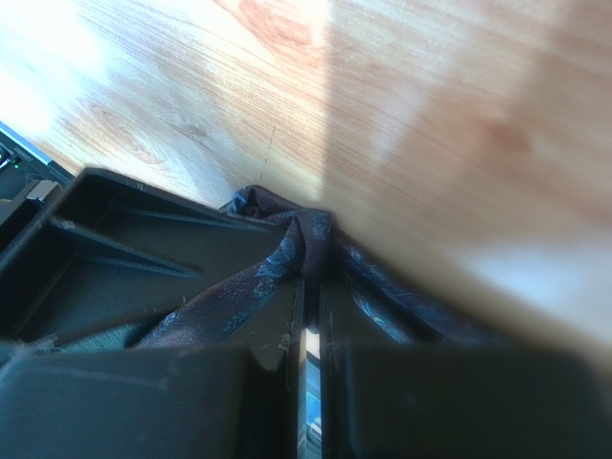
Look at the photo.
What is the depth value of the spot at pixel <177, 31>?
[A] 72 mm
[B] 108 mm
[B]
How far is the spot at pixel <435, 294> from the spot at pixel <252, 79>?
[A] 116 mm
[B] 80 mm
[B]
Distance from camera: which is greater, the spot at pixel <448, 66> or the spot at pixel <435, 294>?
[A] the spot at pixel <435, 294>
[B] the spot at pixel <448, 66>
[A]
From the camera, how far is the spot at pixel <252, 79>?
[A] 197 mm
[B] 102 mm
[B]
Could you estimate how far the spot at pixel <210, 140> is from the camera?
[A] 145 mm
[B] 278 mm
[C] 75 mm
[A]
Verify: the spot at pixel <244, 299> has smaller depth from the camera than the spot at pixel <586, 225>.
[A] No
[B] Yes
[A]
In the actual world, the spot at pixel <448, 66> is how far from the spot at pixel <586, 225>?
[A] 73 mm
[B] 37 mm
[B]
